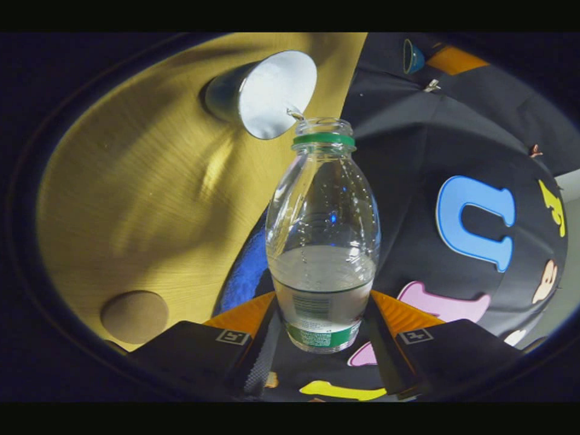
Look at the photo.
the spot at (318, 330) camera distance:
4 inches
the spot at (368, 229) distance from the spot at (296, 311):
3 inches
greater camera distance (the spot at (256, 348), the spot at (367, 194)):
the spot at (367, 194)
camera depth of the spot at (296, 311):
4 inches
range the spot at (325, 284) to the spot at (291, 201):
2 inches
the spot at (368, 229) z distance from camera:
4 inches
